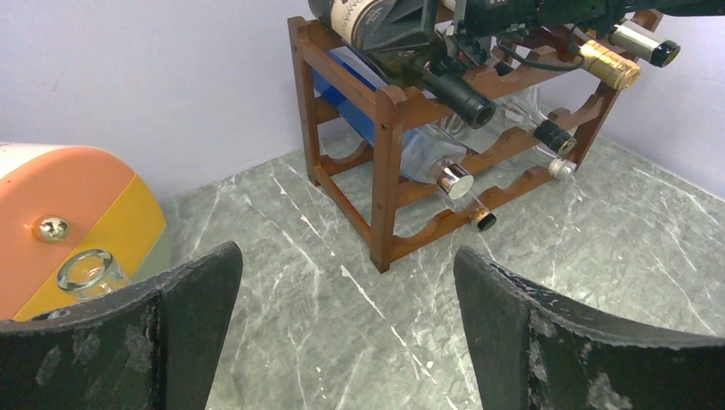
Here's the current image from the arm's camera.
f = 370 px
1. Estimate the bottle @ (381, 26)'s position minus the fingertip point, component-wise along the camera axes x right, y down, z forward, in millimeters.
26, -197, 215
